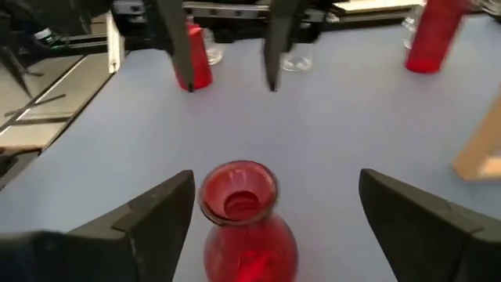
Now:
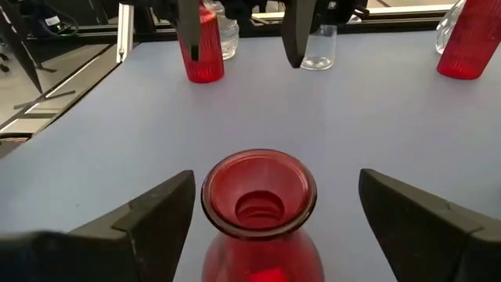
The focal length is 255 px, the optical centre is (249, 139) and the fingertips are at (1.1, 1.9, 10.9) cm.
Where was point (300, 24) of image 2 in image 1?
[274, 50]
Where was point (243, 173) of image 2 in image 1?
[228, 179]
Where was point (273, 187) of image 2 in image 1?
[250, 187]
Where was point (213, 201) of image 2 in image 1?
[206, 201]
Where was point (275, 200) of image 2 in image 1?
[253, 197]
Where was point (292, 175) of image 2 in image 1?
[262, 178]
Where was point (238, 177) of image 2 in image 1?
[224, 182]
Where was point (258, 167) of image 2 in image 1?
[239, 174]
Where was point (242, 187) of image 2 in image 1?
[228, 189]
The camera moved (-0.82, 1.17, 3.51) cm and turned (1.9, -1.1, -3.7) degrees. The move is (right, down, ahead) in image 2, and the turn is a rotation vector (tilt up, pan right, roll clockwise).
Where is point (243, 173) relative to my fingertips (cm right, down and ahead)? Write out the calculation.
Same point in image 1: (228, 179)
Lens distortion: small
Corrected for the turn = (228, 179) rotated by (-1.9, 1.1, 3.7) degrees = (230, 186)
Disparity in x = 230 - 243 = -13 px
Pixels from centre = 230 - 249 = -19 px
Depth = (focal length * move right - pixels from centre * move ahead) / disparity = (255 * (-0.82) - (-19) * 3.51) / (-13) = (-209.1 - (-66.69)) / (-13) = -142.41 / (-13) = 11.0 cm
Right of the camera = (x - centre x) * depth / focal length = (243 - 249) * 11.0 / 255 = -0.3 cm
Down from the camera = (y - centre y) * depth / focal length = (173 - 139) * 11.0 / 255 = 1.5 cm
From the fingertips = (right, down, depth) - fingertips = (-0.3, 1.5, 11.0) - (1.1, 1.9, 10.9) = (-1.4, -0.4, 0.1) cm
Between the fingers? yes
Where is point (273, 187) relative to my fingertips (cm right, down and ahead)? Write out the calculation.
Same point in image 1: (250, 187)
Lens distortion: small
Corrected for the turn = (250, 187) rotated by (-1.9, 1.1, 3.7) degrees = (252, 196)
Disparity in x = 252 - 273 = -21 px
Pixels from centre = 252 - 249 = 3 px
Depth = (focal length * move right - pixels from centre * move ahead) / disparity = (255 * (-0.82) - 3 * 3.51) / (-21) = (-209.1 - 10.53) / (-21) = -219.63 / (-21) = 10.5 cm
Right of the camera = (x - centre x) * depth / focal length = (273 - 249) * 10.5 / 255 = 1.0 cm
Down from the camera = (y - centre y) * depth / focal length = (187 - 139) * 10.5 / 255 = 2.0 cm
From the fingertips = (right, down, depth) - fingertips = (1.0, 2.0, 10.5) - (1.1, 1.9, 10.9) = (-0.1, 0.1, -0.4) cm
Between the fingers? yes
